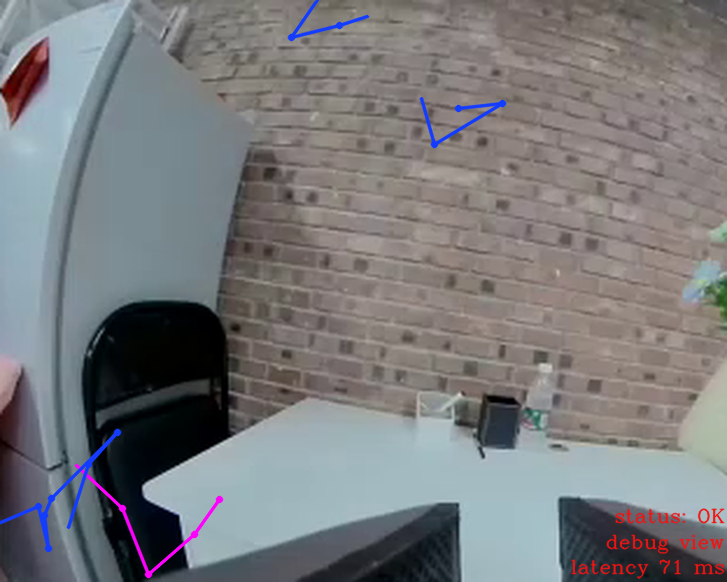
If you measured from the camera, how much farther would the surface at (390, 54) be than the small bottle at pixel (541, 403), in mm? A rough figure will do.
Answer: 167
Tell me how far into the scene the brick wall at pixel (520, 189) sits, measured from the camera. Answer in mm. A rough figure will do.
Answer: 576
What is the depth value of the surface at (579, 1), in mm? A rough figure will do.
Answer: 576
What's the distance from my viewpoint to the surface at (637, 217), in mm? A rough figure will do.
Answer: 511
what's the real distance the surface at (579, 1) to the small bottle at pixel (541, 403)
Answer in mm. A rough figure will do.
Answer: 888
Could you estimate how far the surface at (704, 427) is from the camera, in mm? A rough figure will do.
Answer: 119
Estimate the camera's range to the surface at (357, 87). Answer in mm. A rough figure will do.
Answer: 680
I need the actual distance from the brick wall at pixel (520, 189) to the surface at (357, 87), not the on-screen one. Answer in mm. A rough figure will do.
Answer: 384
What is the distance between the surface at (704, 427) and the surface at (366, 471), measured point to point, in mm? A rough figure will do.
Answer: 383
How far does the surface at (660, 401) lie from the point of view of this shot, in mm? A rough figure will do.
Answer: 470
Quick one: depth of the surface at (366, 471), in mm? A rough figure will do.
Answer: 421
